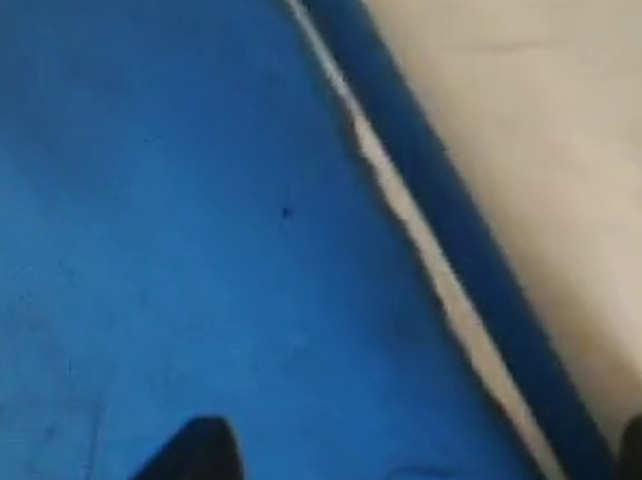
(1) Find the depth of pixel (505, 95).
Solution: Roughly 11.6 cm.
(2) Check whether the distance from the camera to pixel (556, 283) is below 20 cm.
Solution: Yes
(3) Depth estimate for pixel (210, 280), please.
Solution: I'd say 15.6 cm.
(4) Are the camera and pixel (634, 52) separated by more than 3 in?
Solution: Yes
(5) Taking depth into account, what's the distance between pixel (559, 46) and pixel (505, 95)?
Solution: My estimate is 0.9 cm.
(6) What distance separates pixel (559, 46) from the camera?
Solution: Maybe 10.9 cm.
